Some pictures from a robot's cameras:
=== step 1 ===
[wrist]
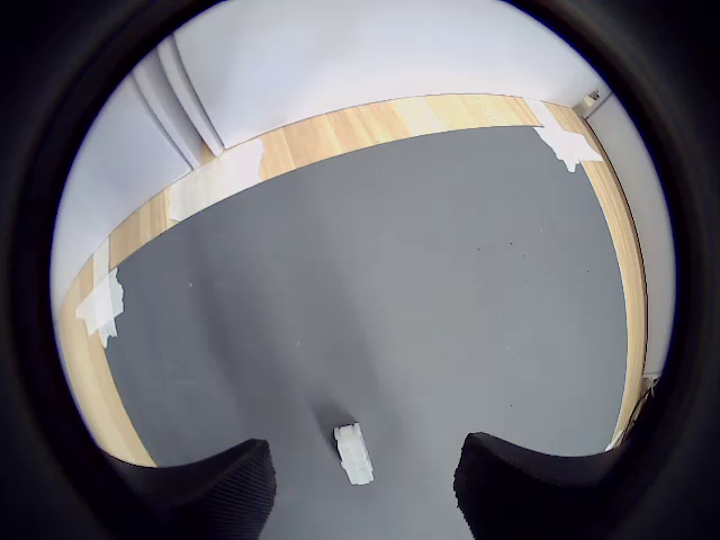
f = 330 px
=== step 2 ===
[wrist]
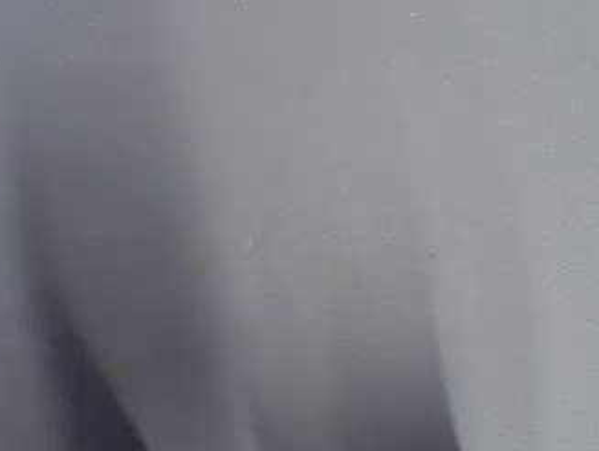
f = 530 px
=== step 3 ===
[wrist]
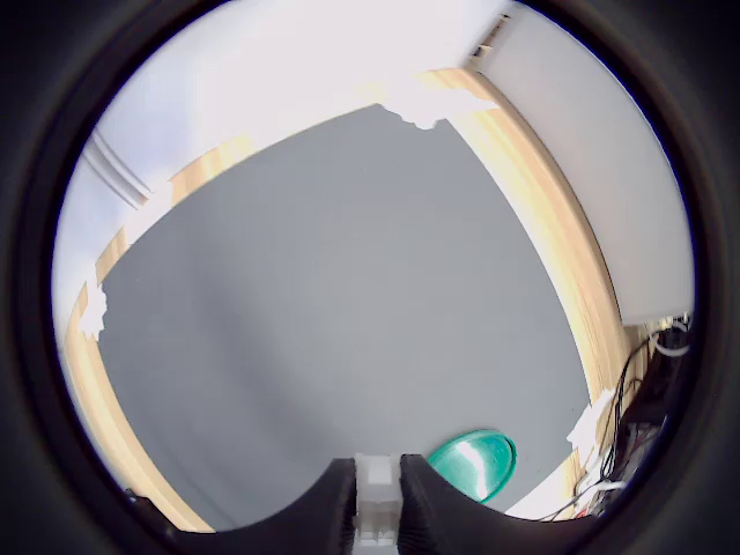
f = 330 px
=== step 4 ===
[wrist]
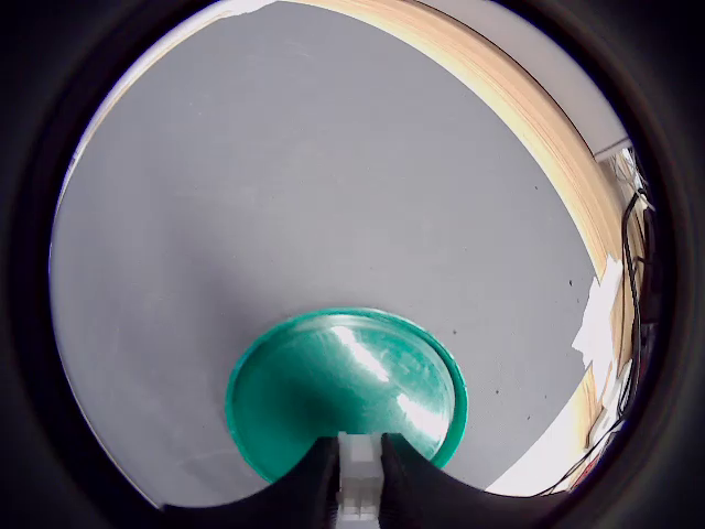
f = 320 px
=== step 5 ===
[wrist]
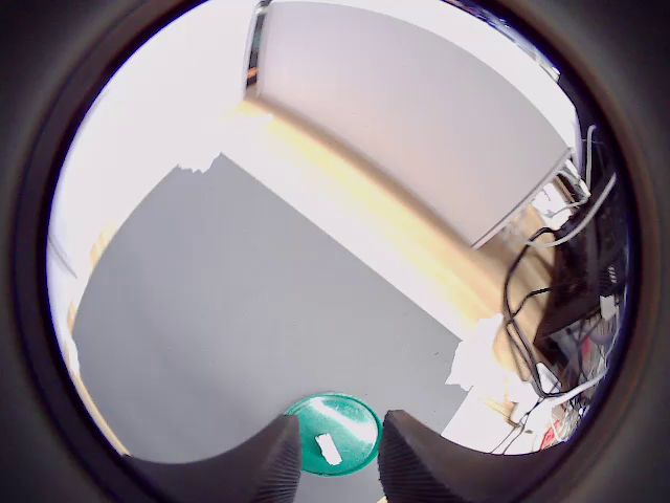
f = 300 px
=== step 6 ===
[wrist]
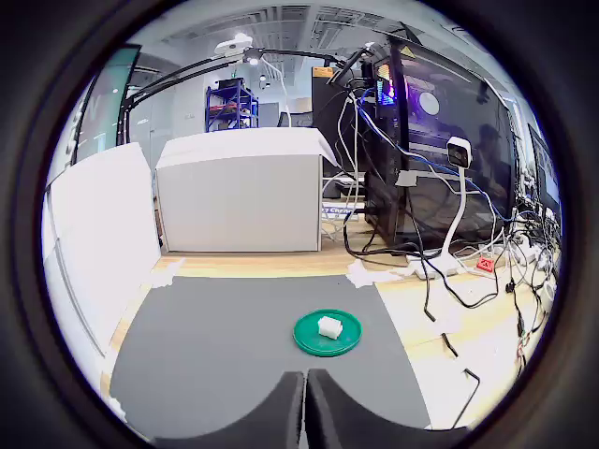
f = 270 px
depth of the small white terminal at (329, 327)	11.9 inches.
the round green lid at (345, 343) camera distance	11.4 inches.
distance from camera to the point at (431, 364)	9.1 inches.
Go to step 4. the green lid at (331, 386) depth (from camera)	3.7 inches.
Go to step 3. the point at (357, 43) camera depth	6.6 inches.
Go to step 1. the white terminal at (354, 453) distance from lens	4.3 inches.
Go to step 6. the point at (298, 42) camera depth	144.6 inches.
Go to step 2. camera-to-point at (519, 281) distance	3.2 inches.
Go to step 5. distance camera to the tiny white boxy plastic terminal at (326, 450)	7.0 inches.
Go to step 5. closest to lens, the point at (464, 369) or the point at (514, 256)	The point at (464, 369).
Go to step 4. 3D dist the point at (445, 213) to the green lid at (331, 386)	2.8 inches.
